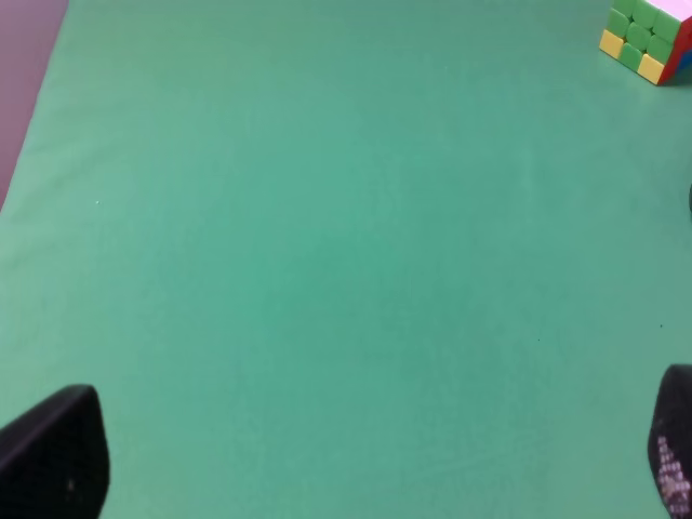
20 centimeters forward along the gripper axis — would that still leave it short of the colourful cube located at (647, 35)?
Answer:
yes
what in-plane offset gets the end effector aligned with the colourful cube located at (647, 35) in the wrist cam view
(in centimetres) A rough figure will do.
Answer:
To line the gripper up with the colourful cube located at (647, 35), it should move 20 centimeters to the right and 4 centimeters up.
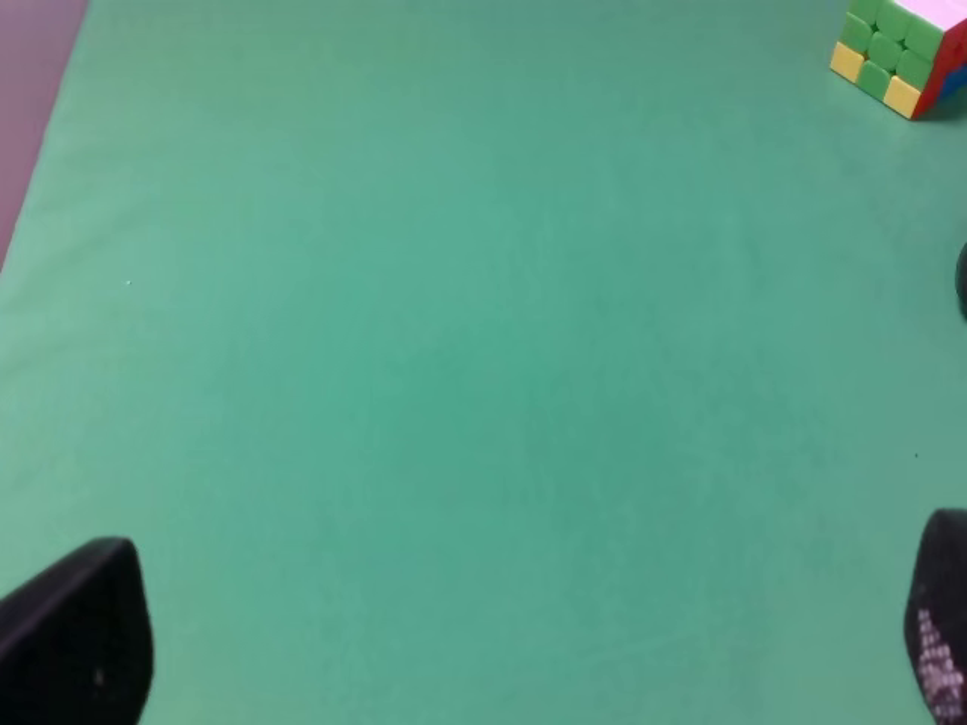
20 centimeters forward along the gripper axis — would that still leave it short of the colourful cube located at (901, 49)?
Answer:
yes
what in-plane offset gets the end effector aligned with the colourful cube located at (901, 49) in the wrist cam view
(in centimetres) A rough figure will do.
Answer:
To line the gripper up with the colourful cube located at (901, 49), it should move 20 centimeters to the right and 4 centimeters up.
